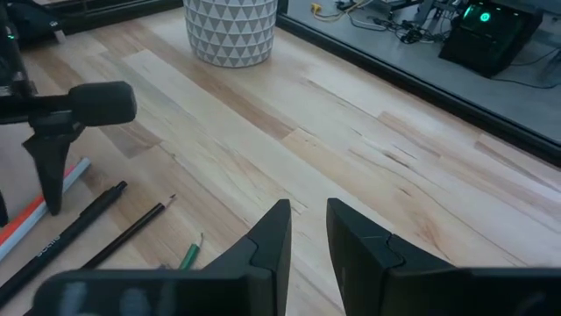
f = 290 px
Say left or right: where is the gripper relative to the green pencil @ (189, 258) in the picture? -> Right
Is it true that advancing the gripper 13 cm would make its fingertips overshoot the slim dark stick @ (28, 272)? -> Yes
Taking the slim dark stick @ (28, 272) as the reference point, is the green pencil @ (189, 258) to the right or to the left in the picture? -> Right
